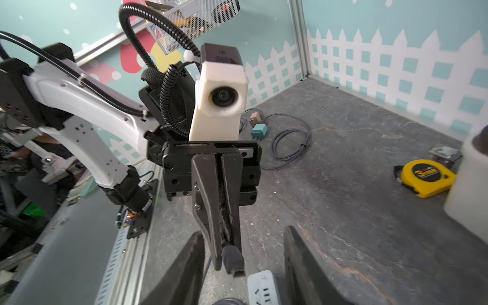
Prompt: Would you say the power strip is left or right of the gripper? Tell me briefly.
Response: Confirmed: right.

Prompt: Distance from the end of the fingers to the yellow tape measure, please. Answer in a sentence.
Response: I'd put it at 35.4 centimetres.

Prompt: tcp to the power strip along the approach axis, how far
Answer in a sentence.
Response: That'd be 9.2 centimetres.

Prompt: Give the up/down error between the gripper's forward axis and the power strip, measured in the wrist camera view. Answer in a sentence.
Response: It's 21.2 centimetres down.

